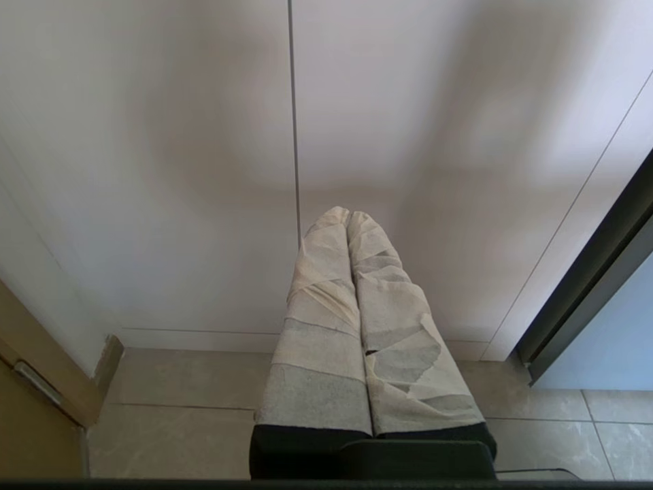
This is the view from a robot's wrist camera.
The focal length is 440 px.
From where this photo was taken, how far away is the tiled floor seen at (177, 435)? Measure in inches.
Around 40.6 inches.
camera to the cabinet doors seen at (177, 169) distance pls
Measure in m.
Around 0.700 metres.
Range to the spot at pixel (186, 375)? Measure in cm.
Around 113.0 centimetres.
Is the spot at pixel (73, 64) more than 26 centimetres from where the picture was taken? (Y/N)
Y.
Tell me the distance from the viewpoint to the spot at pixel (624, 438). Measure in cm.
Around 108.1 centimetres.
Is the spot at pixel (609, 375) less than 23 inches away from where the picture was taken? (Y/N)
N.
